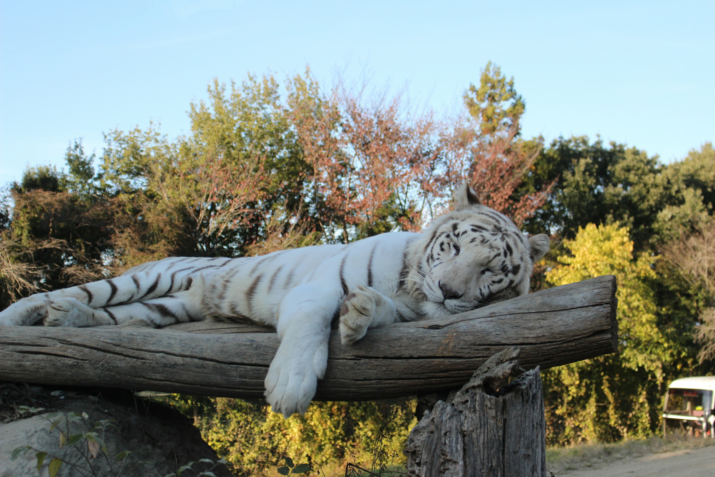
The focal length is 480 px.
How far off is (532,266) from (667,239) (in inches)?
516

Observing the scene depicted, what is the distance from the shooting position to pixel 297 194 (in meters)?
12.6

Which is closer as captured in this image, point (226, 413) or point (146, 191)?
point (226, 413)

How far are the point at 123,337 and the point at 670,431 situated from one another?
12.0m

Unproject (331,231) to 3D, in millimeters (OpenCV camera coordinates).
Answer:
(-636, -183, 11945)

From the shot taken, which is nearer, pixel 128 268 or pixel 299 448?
pixel 299 448

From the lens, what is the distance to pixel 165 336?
2.39 m

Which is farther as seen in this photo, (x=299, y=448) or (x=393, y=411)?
(x=299, y=448)

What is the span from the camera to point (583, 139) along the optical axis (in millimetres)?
16203

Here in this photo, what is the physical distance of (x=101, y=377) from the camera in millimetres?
2391

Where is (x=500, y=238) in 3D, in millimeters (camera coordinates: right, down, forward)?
(760, 0, 2547)

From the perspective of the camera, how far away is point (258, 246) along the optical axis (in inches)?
404

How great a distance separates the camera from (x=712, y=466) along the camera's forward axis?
6.61 metres

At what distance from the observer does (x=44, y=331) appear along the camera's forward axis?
2.50 m

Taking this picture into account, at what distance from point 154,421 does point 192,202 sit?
907 centimetres

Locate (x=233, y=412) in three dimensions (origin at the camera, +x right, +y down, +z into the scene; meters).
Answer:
(-2.00, 2.81, 7.75)

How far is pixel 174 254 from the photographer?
9.83 meters

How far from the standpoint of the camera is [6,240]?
391 inches

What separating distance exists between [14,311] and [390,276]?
7.16 feet

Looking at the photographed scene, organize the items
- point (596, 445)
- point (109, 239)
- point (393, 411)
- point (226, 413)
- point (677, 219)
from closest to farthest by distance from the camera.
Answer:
point (393, 411) < point (226, 413) < point (596, 445) < point (109, 239) < point (677, 219)

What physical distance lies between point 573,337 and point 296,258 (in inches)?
70.3

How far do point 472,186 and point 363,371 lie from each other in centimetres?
1020

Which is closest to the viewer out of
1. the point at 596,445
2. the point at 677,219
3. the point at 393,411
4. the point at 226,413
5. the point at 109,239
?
the point at 393,411
